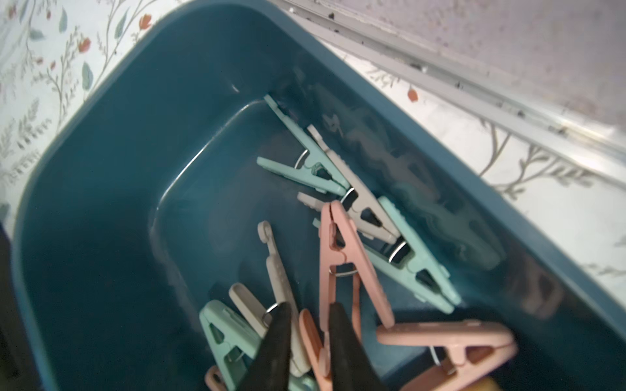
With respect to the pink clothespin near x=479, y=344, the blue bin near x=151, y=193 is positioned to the left in the frame.
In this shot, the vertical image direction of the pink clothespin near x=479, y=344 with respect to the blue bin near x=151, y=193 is down.
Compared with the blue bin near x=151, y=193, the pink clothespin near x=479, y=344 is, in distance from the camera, closer.
